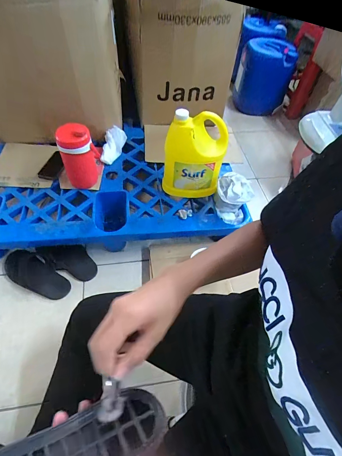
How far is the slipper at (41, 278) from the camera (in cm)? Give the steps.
Edge pixels: (8, 254), (62, 298)
Physical size across the line of sight ≈ 24.2 cm
Size in pixels = sqrt((62 - 8)^2 + (298 - 254)^2) = 70 px
Focal length ≈ 270 px
Distance from the camera = focal length * physical size / size in pixels = 270 * 24.2 / 70 = 93.3 cm
